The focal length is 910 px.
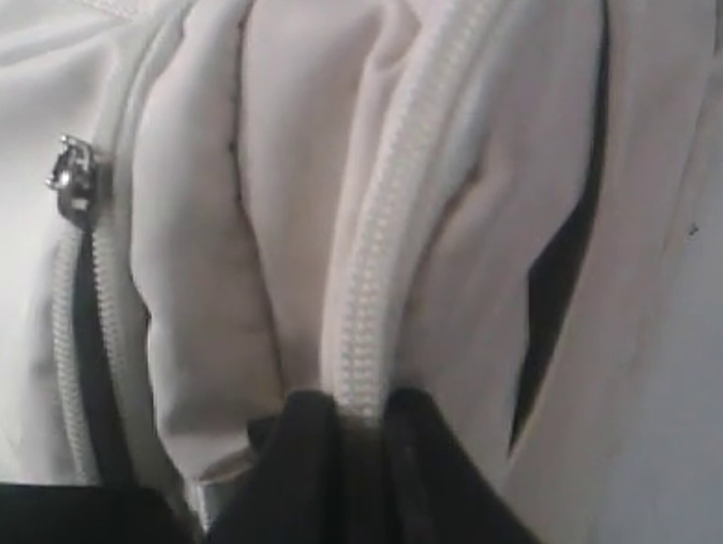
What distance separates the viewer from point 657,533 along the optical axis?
0.926 ft

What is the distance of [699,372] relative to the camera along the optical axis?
0.948 feet

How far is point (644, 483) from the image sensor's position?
0.28m

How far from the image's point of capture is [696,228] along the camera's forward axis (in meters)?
0.30
